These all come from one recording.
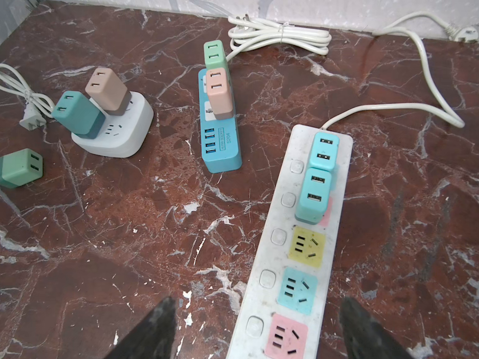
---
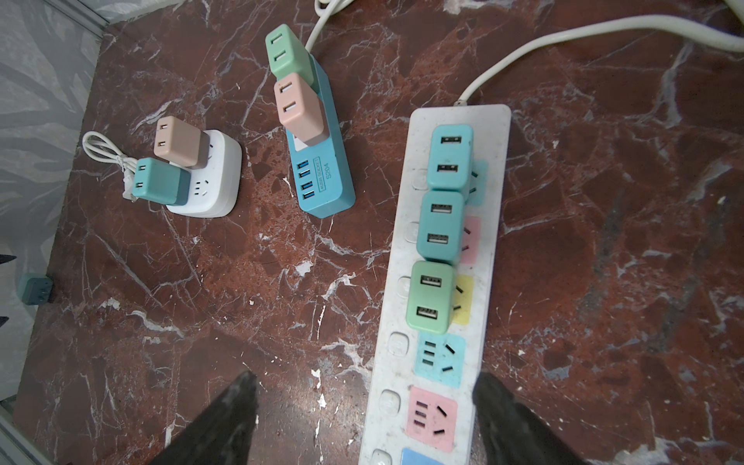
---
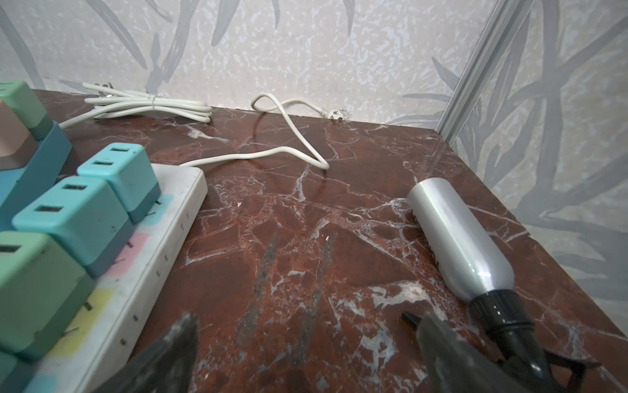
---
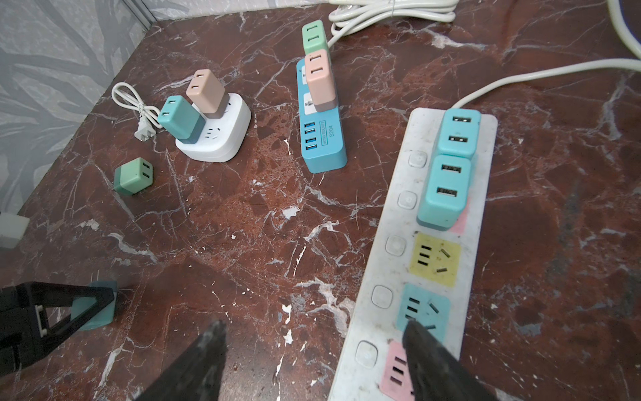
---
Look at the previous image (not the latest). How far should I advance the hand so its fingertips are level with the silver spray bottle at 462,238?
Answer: approximately 3.6 inches
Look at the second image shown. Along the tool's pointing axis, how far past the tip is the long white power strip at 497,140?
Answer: approximately 5.8 inches
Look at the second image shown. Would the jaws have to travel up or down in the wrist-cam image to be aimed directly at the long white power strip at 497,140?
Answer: up
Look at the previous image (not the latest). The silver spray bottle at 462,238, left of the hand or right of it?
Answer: right
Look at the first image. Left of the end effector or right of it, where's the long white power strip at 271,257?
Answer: right
